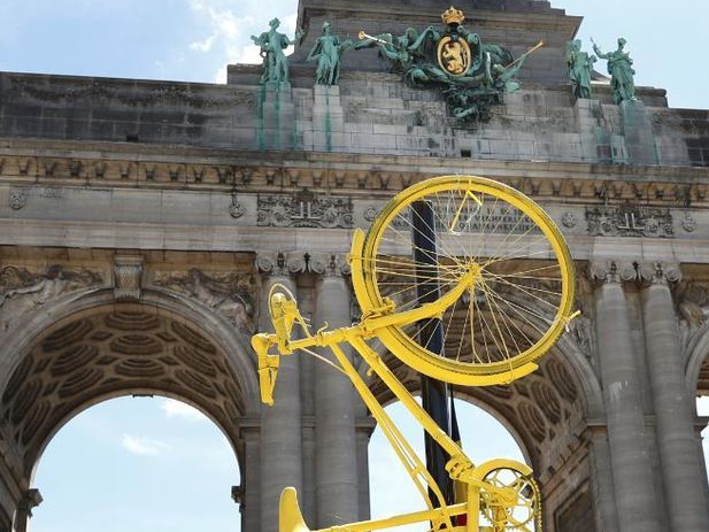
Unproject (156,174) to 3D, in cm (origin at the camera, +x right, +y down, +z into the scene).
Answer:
(-464, -216, 3066)

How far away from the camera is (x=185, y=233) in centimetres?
3021

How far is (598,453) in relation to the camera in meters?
29.7

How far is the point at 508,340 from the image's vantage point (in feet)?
108

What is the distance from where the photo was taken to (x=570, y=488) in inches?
1309

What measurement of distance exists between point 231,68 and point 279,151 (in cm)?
397

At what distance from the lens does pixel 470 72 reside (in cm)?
3311

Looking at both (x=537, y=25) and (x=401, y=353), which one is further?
(x=537, y=25)

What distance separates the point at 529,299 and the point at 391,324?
790 inches

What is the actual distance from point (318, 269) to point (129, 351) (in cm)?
678

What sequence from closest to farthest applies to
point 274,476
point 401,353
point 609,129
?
point 401,353 → point 274,476 → point 609,129

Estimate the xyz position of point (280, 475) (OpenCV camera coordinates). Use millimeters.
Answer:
(-1591, 4532, 27964)

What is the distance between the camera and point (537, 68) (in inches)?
1382

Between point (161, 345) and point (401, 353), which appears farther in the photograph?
point (161, 345)

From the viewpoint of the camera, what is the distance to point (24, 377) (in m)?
31.5

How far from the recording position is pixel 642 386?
99.1 ft

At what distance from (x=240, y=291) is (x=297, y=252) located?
5.52 ft

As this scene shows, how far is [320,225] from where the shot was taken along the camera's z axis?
30.7 m

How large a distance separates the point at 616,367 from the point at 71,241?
1294cm

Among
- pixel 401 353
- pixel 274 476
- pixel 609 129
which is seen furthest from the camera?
pixel 609 129

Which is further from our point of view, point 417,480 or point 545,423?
point 545,423

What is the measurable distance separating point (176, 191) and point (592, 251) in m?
10.1

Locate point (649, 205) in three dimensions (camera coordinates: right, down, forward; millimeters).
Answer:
(7363, -1523, 31845)
